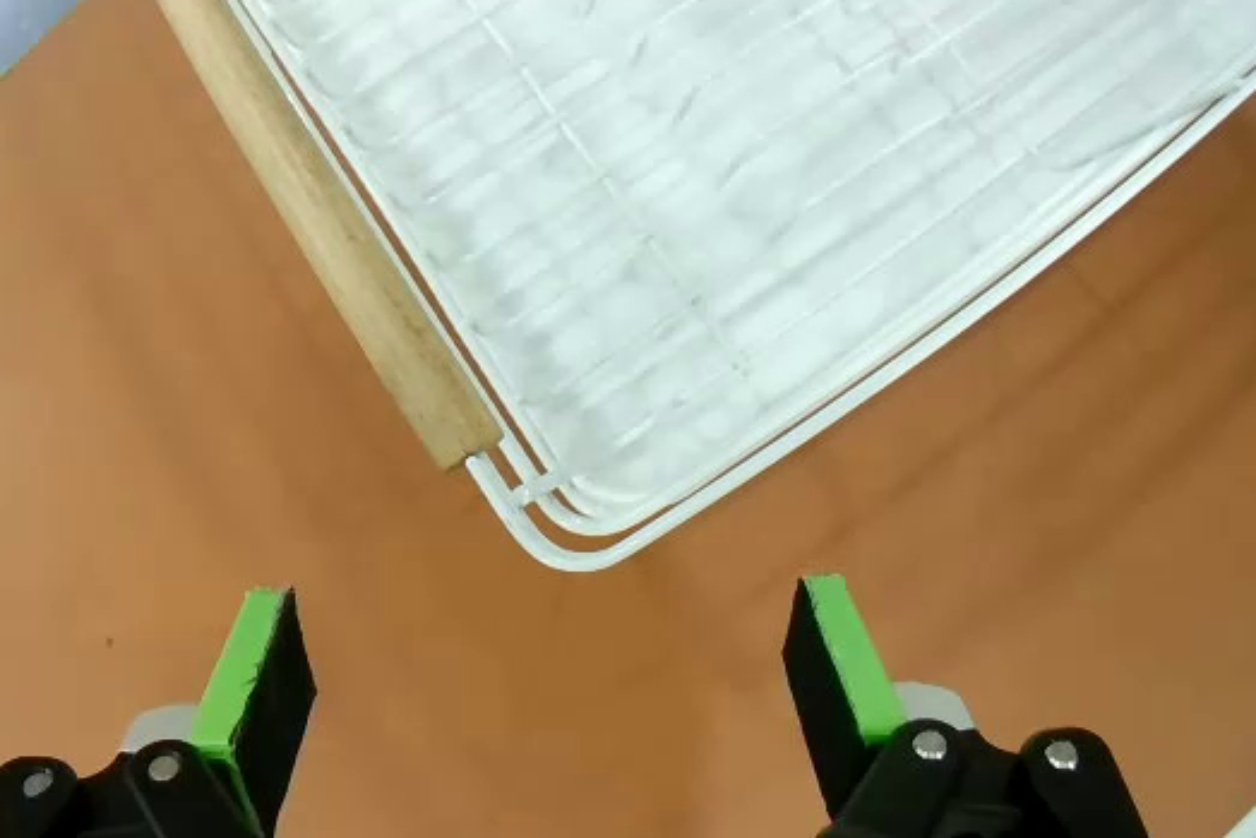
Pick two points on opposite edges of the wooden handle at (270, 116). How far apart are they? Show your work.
Real span ≈ 1.4 cm
Edge pixels: (235, 138), (291, 104)
Apparent span = √((291 - 235)² + (138 - 104)²) = 66 px
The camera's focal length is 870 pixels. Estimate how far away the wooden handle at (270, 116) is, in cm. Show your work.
Distance from the camera = focal length × real span / apparent span = 870 × 1.4 / 66 = 18.5 cm
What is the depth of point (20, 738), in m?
0.312
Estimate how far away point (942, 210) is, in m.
0.289
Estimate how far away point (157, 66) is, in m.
0.336
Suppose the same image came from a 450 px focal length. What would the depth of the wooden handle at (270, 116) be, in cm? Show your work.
Distance from the camera = focal length × real span / apparent span = 450 × 1.4 / 66 = 9.5 cm
